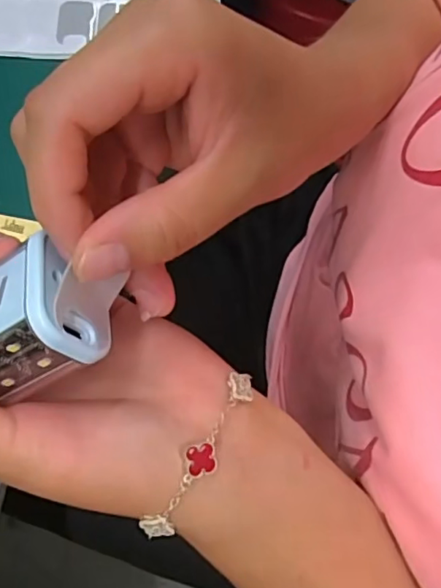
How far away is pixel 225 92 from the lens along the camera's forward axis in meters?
0.151

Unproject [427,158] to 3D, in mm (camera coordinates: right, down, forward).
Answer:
(77, -53, 223)

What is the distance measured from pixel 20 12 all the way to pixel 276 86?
0.895 ft

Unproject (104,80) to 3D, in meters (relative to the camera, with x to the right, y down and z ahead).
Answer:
(-0.029, -0.053, 0.133)

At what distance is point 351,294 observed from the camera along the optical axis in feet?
0.817

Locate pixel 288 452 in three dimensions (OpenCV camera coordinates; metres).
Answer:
(0.021, 0.052, 0.192)

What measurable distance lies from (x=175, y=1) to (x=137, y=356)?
0.365ft

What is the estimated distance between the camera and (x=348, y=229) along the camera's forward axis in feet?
0.845

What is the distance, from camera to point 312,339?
0.365m

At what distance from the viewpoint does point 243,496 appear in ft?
0.577

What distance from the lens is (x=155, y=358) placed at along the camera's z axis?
0.191 metres

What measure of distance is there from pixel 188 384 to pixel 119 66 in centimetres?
10.0

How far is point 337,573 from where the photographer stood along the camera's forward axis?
0.194m

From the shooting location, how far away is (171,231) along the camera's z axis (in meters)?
0.149

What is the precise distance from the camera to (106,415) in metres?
0.169
